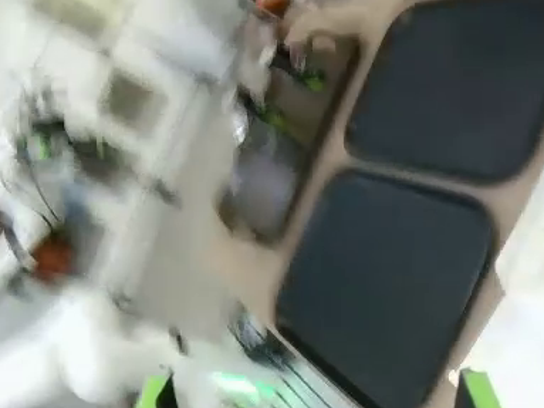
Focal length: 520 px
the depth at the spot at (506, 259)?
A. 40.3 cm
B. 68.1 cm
A
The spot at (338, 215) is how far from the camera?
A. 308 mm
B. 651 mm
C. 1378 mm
B
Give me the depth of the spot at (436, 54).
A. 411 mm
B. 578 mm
B
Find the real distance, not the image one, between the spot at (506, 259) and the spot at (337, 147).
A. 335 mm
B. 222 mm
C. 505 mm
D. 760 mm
A
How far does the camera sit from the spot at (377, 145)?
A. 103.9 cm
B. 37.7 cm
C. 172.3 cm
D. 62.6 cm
D
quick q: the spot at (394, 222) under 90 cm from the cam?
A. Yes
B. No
A
